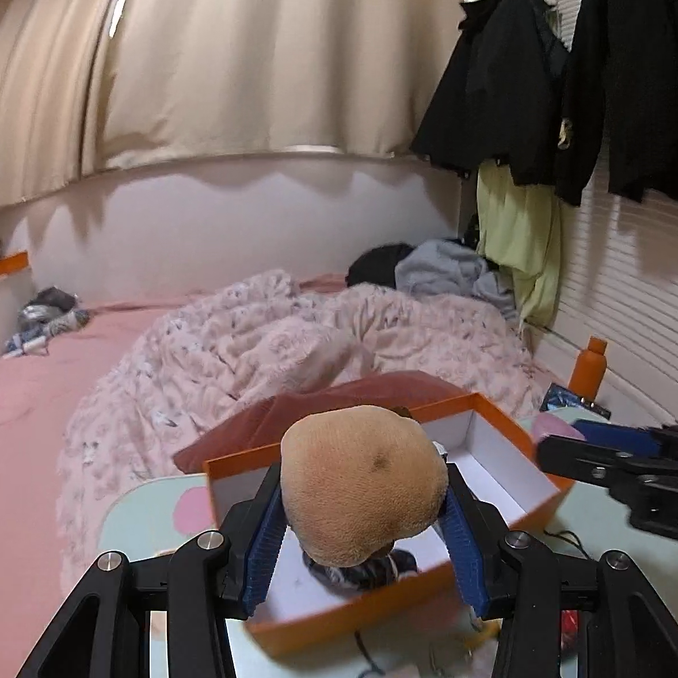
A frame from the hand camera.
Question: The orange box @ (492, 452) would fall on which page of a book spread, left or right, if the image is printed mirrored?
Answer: Left.

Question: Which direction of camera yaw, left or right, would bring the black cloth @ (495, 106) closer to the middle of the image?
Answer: Right.

